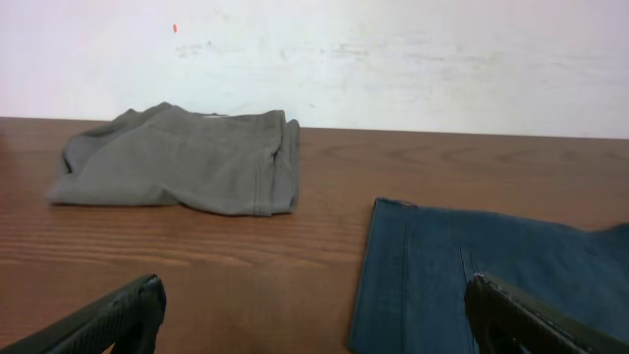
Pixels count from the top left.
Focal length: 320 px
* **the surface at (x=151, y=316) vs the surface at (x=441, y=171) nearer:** the surface at (x=151, y=316)
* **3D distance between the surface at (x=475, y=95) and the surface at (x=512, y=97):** 73 millimeters
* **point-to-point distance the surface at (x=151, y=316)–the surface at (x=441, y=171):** 481 millimeters
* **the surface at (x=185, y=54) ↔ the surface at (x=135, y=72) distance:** 96 millimeters
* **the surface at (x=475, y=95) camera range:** 587 millimeters
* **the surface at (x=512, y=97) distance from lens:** 592 millimeters
